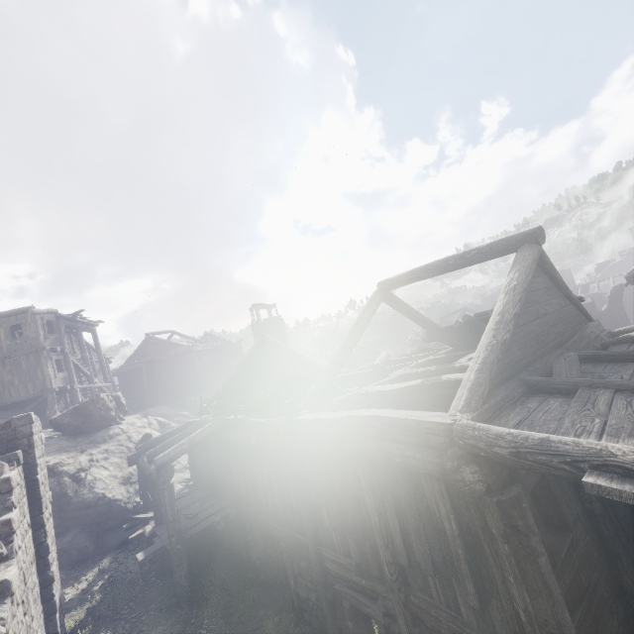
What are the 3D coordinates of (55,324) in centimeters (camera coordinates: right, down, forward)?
(-1912, 54, 2322)

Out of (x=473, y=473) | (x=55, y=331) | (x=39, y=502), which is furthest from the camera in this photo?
(x=55, y=331)

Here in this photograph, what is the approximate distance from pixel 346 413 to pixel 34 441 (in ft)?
30.5

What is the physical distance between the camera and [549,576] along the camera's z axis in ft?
12.3

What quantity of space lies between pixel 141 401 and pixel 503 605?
39.8 metres

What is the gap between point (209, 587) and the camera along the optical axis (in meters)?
9.56

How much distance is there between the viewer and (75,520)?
1377 centimetres

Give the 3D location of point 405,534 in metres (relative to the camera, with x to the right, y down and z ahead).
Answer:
(1.49, 3.65, 5.32)

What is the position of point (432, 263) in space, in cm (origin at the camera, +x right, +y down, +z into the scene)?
(338, -158, 929)

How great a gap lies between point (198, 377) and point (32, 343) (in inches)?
658

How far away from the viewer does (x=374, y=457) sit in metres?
5.60

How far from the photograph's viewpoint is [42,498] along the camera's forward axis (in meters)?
8.92

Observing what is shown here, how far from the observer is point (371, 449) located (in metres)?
5.62

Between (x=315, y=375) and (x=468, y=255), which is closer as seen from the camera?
(x=468, y=255)

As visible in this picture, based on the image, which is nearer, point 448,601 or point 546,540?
point 546,540

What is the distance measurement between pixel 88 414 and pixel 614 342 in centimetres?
2269

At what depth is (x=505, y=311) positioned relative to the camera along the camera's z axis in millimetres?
5910

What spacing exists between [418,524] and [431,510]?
0.41m

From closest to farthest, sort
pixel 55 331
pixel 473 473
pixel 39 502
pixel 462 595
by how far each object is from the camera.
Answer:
pixel 473 473 < pixel 462 595 < pixel 39 502 < pixel 55 331

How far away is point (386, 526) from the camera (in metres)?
5.59

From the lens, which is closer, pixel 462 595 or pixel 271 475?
pixel 462 595

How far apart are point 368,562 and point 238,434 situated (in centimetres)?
557

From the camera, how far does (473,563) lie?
440 centimetres
